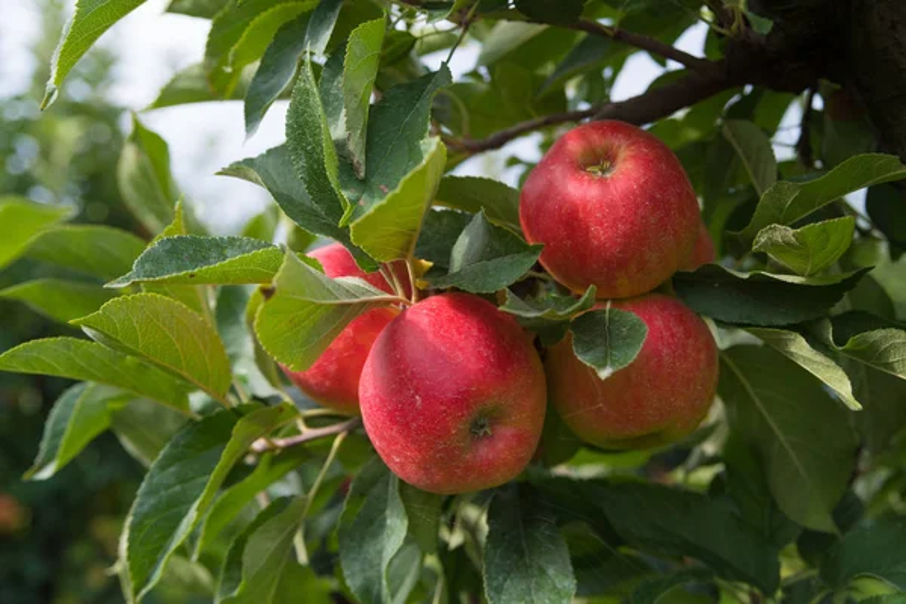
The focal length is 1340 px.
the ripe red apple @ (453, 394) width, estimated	0.07m
